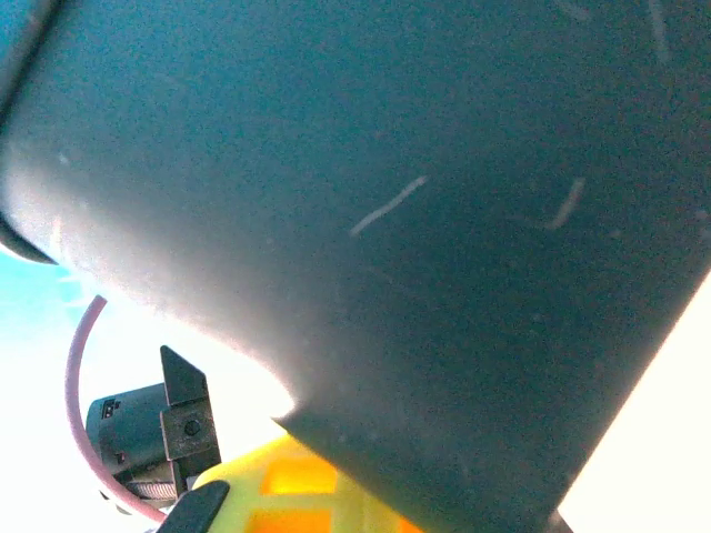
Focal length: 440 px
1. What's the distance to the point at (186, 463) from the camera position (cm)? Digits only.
16.9
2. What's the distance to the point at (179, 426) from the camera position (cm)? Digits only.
16.8
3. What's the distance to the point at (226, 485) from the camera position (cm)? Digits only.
6.2
